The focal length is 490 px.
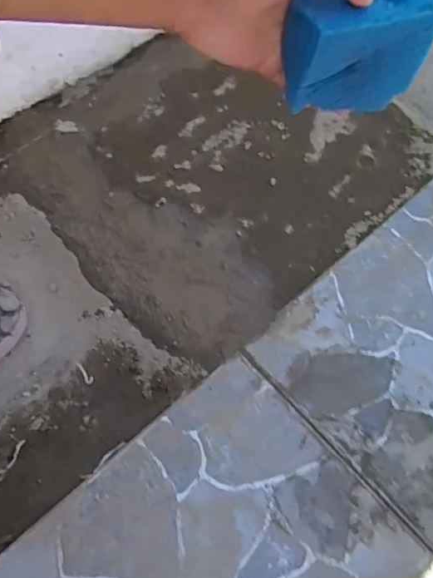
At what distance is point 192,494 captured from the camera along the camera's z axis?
0.49 meters

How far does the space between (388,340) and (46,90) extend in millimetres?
590

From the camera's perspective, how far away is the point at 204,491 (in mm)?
494

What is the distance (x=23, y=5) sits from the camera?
30.1cm

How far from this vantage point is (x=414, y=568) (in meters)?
0.47

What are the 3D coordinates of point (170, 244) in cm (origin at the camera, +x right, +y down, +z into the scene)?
(-5.7, -5.5, 62.4)

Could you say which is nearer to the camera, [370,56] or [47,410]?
[370,56]

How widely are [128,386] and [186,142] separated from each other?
1.143 ft

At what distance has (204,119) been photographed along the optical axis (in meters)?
0.71

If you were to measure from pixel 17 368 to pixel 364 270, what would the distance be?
1.430 ft

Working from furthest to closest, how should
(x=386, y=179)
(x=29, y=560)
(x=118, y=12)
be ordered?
1. (x=386, y=179)
2. (x=29, y=560)
3. (x=118, y=12)

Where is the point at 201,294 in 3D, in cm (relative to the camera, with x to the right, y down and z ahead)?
(-1.7, 0.8, 58.7)

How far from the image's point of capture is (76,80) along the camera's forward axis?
756mm

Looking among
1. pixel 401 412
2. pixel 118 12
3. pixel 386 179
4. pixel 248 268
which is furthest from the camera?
pixel 386 179

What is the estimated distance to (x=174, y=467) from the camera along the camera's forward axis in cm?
50.3

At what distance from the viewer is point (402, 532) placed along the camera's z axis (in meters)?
0.48

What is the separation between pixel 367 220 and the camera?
2.093 feet

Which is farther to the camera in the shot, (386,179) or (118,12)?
(386,179)

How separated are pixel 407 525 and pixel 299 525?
111 millimetres

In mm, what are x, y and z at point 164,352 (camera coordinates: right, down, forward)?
(-59, 74, 566)

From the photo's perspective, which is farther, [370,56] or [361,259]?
[361,259]

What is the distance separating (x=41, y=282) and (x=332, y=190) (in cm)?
39.9

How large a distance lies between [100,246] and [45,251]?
0.08 meters
